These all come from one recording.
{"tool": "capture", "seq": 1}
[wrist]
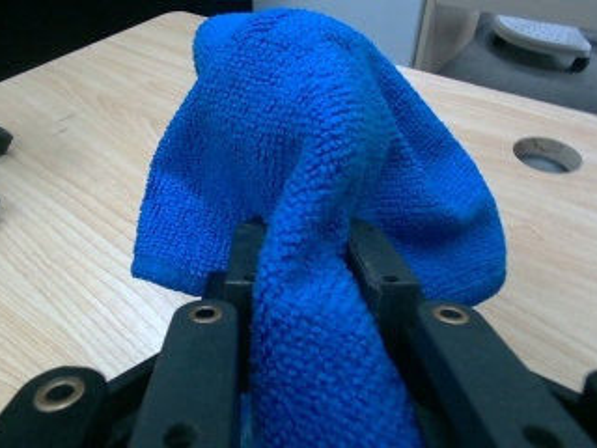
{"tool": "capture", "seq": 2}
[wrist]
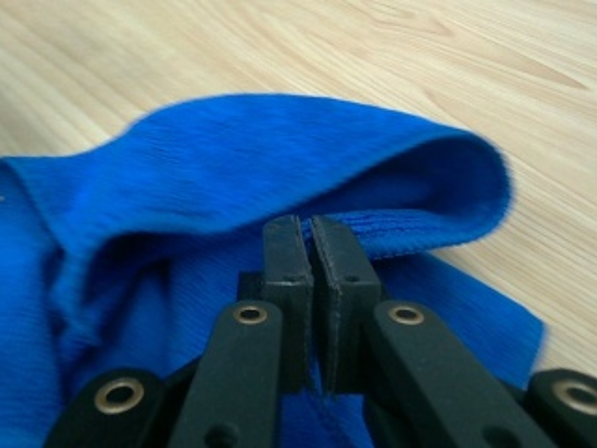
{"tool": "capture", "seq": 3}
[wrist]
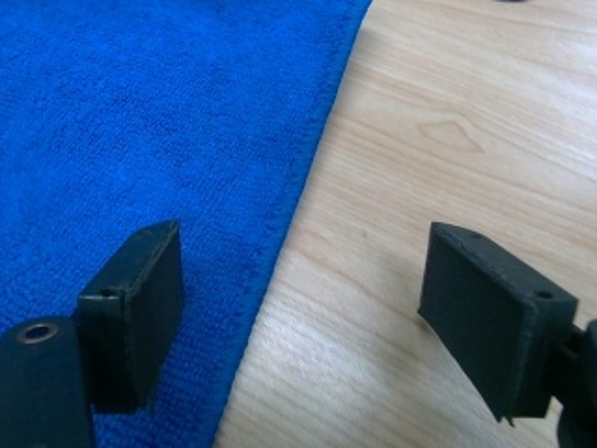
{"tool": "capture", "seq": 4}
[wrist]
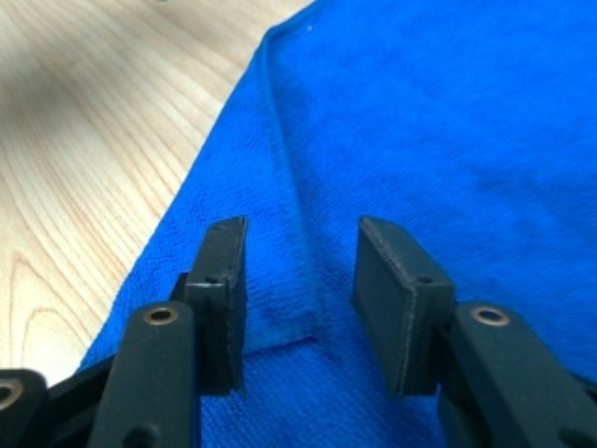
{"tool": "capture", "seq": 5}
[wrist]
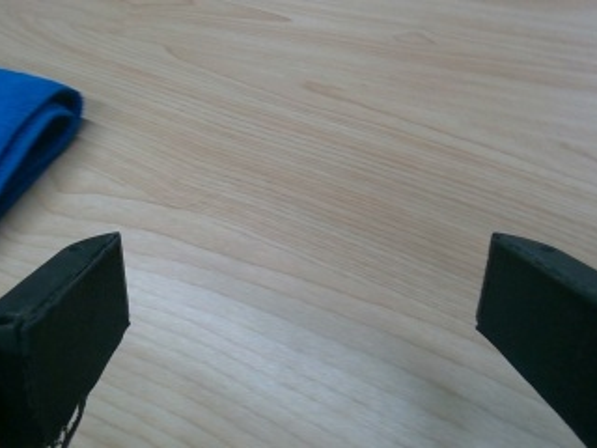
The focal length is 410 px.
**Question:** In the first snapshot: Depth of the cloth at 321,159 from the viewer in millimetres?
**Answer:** 87 mm

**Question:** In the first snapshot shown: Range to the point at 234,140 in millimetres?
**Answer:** 109 mm

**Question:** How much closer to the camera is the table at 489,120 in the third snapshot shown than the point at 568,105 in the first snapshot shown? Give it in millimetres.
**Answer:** 1355 mm

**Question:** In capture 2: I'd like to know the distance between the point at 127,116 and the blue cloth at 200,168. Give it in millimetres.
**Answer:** 91 mm

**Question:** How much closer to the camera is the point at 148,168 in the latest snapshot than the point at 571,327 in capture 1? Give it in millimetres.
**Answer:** 56 mm

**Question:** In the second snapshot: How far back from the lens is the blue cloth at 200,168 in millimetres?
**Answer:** 137 mm

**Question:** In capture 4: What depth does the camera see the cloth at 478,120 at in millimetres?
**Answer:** 157 mm

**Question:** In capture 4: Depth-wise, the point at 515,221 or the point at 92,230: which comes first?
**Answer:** The point at 515,221

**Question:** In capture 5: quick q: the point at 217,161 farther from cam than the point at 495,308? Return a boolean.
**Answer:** True

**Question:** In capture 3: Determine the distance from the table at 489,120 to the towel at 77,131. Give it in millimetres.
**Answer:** 137 mm

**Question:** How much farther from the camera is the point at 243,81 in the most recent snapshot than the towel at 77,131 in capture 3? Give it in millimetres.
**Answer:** 90 mm

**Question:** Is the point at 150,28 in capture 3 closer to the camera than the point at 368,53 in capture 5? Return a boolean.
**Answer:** True

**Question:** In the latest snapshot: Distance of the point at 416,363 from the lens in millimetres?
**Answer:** 128 mm

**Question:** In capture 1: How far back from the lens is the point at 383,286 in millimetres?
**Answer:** 76 mm

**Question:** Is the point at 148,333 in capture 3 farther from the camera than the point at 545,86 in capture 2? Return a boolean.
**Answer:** False

